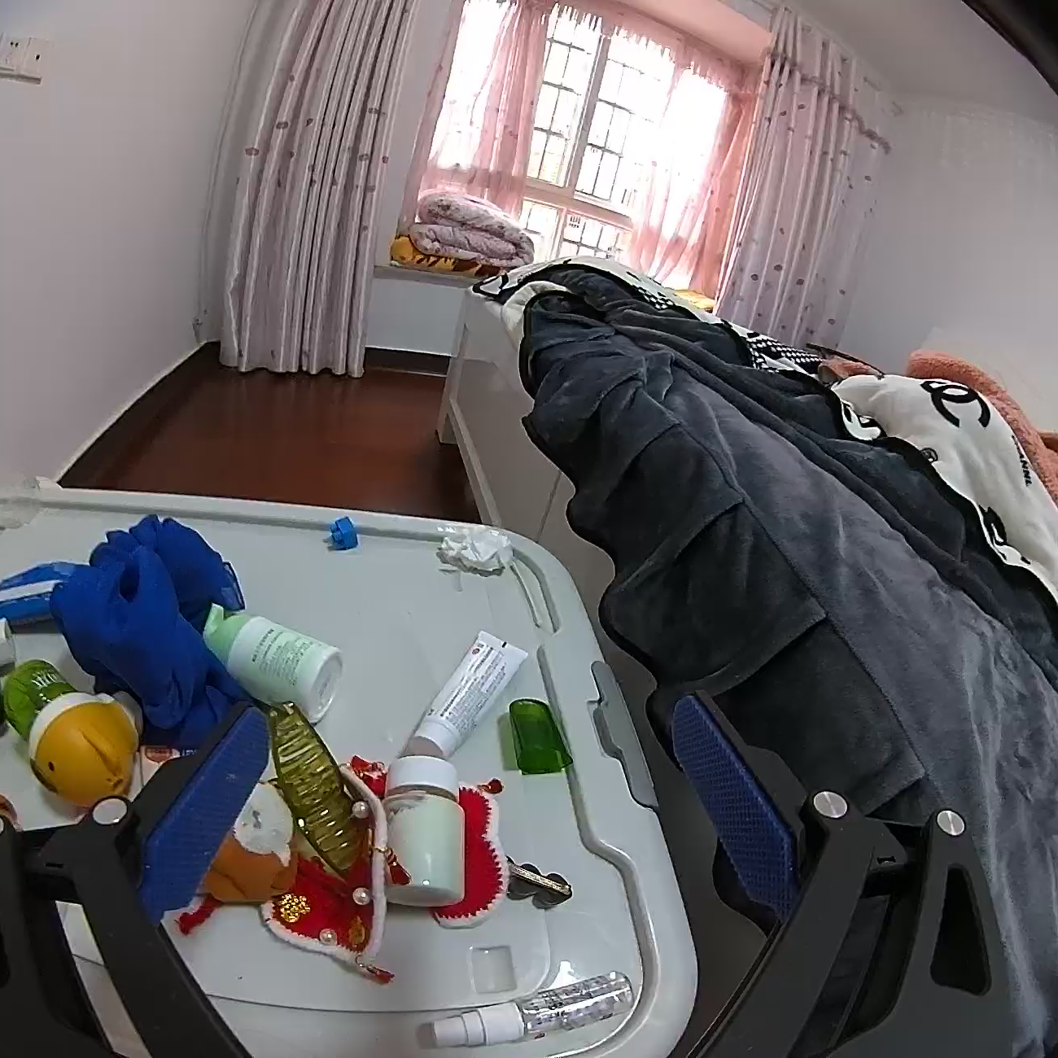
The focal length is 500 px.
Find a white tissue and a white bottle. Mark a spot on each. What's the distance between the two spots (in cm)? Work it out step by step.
White tissue: at (477, 548), depth ≈ 40.7 cm
White bottle: at (427, 824), depth ≈ 19.7 cm
Difference across the image ≈ 12.9 cm
Depth difference = 40.7 − 19.7 = 21.0 cm
Straight-line distance = √(difference across the image² + depth difference²) = √(12.9² + 21.0²) = 24.6 cm
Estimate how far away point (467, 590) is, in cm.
39.6
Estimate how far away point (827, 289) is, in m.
1.808
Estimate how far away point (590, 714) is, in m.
0.312
